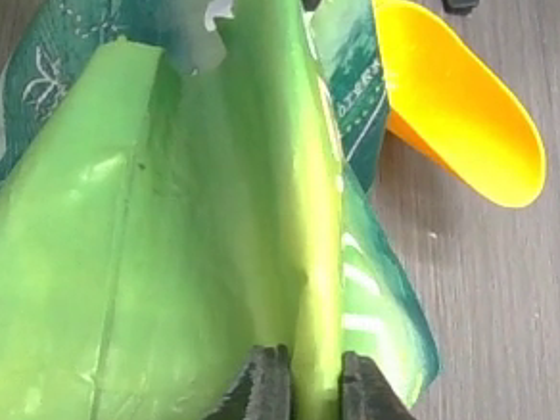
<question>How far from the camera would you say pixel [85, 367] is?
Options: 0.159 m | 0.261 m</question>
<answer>0.159 m</answer>
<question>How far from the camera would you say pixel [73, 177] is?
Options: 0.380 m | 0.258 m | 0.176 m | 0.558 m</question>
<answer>0.176 m</answer>
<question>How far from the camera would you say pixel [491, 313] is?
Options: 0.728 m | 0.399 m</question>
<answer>0.399 m</answer>
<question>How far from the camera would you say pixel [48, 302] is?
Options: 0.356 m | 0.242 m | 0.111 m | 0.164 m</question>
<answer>0.164 m</answer>
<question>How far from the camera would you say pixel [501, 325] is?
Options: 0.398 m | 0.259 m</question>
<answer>0.398 m</answer>
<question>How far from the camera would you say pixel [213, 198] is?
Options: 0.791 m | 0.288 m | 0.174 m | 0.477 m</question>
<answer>0.174 m</answer>
